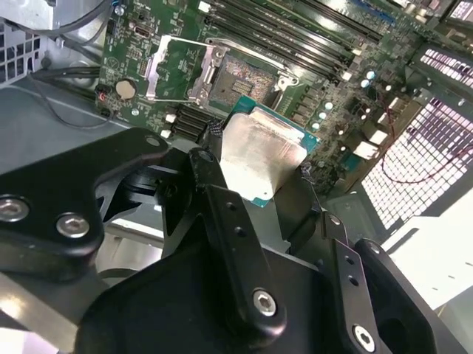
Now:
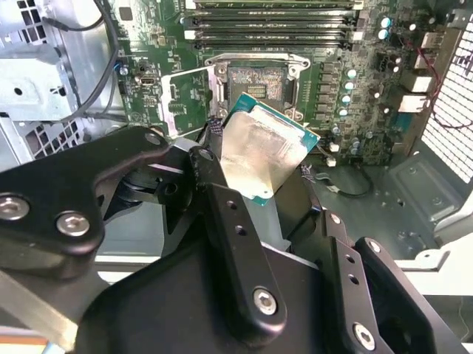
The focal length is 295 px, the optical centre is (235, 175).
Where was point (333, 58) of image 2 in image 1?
[318, 86]
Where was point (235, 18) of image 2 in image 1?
[251, 11]
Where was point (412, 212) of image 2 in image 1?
hidden
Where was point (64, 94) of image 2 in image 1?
[53, 4]
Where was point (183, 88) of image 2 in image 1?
[174, 55]
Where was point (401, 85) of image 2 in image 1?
[362, 131]
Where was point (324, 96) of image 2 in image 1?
[298, 115]
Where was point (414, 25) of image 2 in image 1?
[389, 87]
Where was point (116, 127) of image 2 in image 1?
[84, 64]
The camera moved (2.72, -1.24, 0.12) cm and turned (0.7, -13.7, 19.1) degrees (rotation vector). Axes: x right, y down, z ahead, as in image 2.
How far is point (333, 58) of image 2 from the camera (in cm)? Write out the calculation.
In image 1: (318, 86)
Lens distortion: small
With the camera's turn undone = (318, 86) rotated by (-0.7, 13.7, -19.1) degrees = (361, 46)
Shift in x = 361 - 333 = 28 px
Pixels from centre = 361 - 235 = 126 px
Depth = (focal length × move right - pixels from centre × move ahead) / shift = (295 × 2.72 - 126 × 0.12) / 28 = (802.4 - 15.12) / 28 = 787.28 / 28 = 28.1 cm
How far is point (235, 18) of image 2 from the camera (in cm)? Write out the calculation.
In image 1: (251, 11)
Lens distortion: small
With the camera's turn undone = (251, 11) rotated by (-0.7, 13.7, -19.1) degrees = (266, 5)
Shift in x = 266 - 235 = 31 px
Pixels from centre = 266 - 235 = 31 px
Depth = (focal length × move right - pixels from centre × move ahead) / shift = (295 × 2.72 - 31 × 0.12) / 31 = (802.4 - 3.72) / 31 = 798.68 / 31 = 25.8 cm
